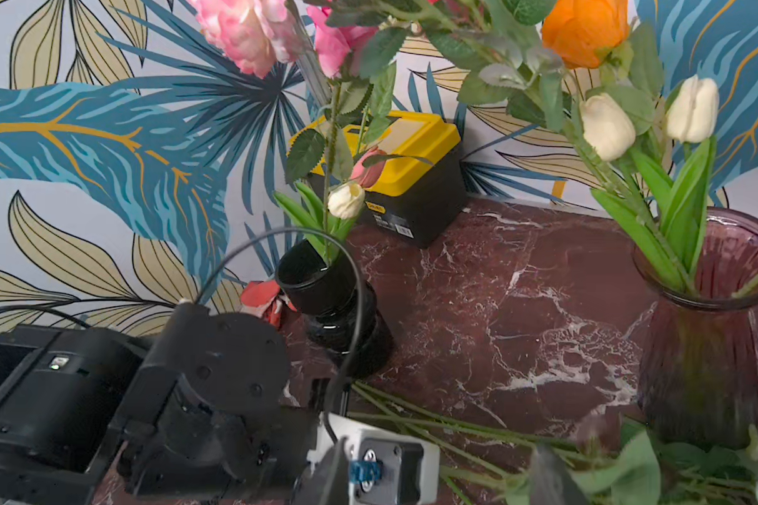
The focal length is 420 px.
Q: Which would a lidar pulse from the camera bounce back from sooner: the vase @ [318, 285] or the white bloom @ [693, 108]?
(A) the white bloom
(B) the vase
A: (A) the white bloom
Q: What sign is the white bloom's horizontal offset from centre if leftward counts as positive, positive or negative?
(A) positive
(B) negative
A: (B) negative
Q: Using column numbers that increase to the right, is the column of the vase the bigger number compared with the white bloom?
(A) yes
(B) no
A: (B) no
